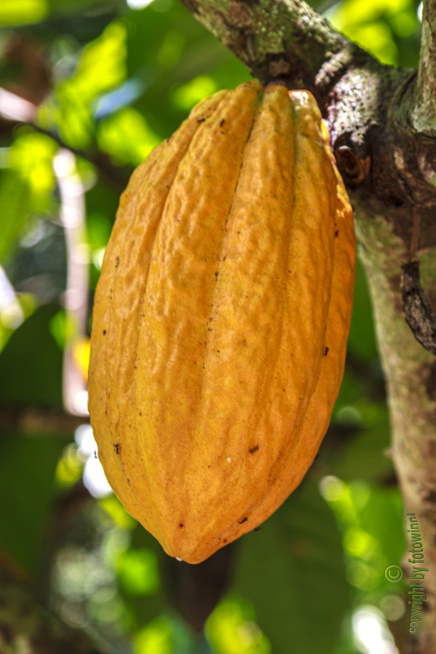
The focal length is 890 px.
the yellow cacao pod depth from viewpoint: 12.6 in
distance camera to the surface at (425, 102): 12.6 in
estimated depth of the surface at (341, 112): 14.2 in
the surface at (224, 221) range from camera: 13.3 in
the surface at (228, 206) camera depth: 13.4 in
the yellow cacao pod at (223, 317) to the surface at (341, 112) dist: 4.1 in
